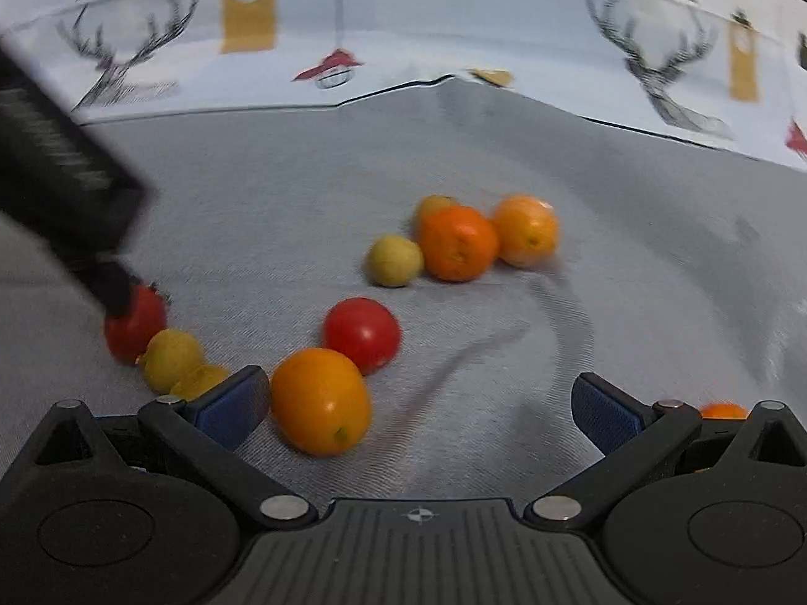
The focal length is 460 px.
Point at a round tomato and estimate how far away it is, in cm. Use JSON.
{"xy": [363, 334], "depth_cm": 17.0}
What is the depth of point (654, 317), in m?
0.20
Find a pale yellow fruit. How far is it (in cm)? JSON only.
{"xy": [394, 261], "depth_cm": 20.8}
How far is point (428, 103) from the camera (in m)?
0.33
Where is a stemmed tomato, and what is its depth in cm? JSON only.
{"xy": [135, 326], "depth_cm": 15.9}
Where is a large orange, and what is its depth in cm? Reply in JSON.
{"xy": [320, 410], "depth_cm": 13.7}
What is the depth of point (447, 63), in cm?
42.2
